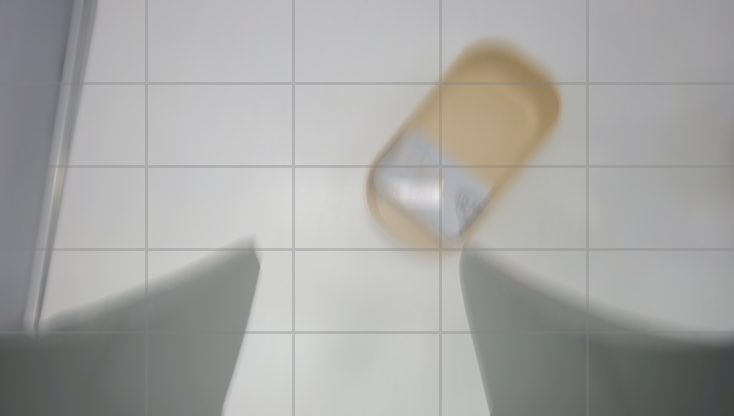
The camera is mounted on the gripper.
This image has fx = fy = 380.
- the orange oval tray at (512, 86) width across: 4.2 inches
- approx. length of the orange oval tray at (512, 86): 7.6 inches
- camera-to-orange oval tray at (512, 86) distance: 13.9 inches
